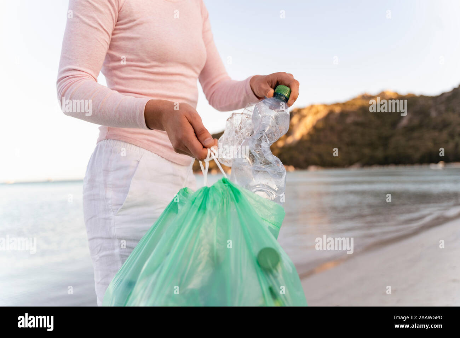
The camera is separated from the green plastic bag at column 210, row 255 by 81.3 centimeters.
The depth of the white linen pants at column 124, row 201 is 100.7 centimeters.
